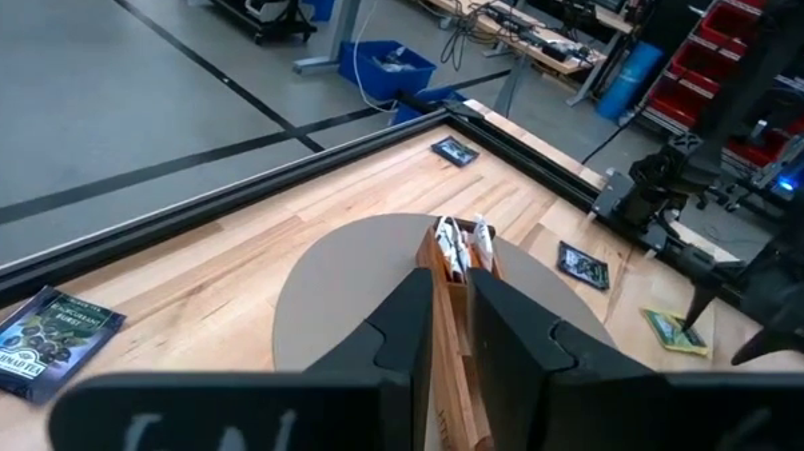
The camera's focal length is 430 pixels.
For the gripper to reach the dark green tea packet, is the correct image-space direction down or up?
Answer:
down
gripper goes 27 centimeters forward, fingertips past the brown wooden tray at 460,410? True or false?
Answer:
true
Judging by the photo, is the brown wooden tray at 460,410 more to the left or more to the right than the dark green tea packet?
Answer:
right
